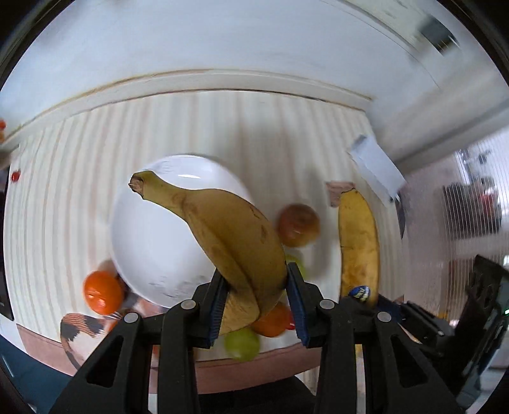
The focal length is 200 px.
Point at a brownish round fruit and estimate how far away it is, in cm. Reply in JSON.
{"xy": [297, 224], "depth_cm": 26.7}
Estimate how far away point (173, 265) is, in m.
0.257
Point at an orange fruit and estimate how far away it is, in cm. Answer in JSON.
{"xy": [101, 291], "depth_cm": 18.9}
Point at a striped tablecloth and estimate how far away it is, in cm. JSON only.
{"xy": [286, 134], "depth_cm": 35.2}
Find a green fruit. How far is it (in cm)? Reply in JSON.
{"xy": [241, 345], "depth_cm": 22.2}
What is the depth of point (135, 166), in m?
0.277
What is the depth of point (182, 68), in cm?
25.7
